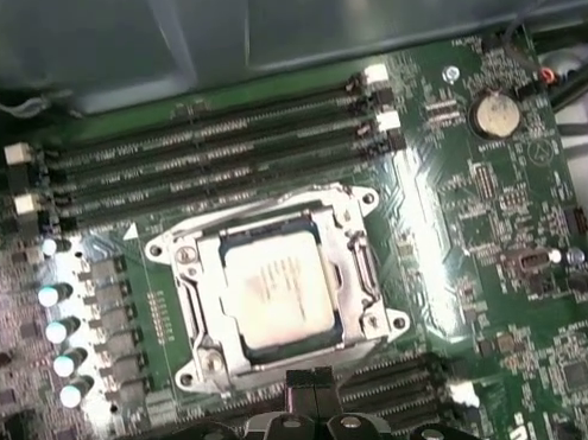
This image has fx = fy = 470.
Q: i need the depth for the surface at (183, 409)
Tell me briefly.
A: 7.8 inches, roughly.
Q: Given the surface at (83, 32) and the surface at (111, 303), return the one closer to the camera. Tell me briefly.
A: The surface at (83, 32).
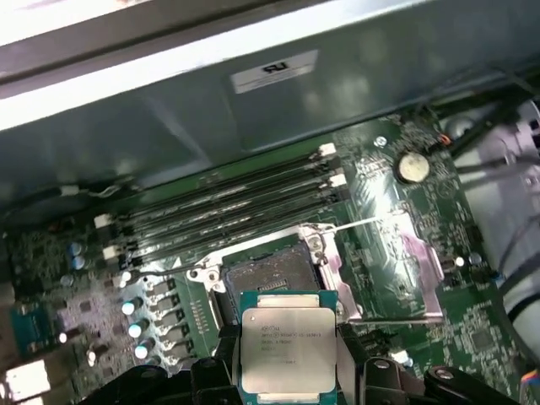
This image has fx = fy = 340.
Q: i need the depth for the surface at (196, 63)
Tell me briefly.
A: 3.0 inches, roughly.
Q: Given the surface at (288, 35) and the surface at (205, 226), return the one closer to the camera. Tell me briefly.
A: The surface at (288, 35).
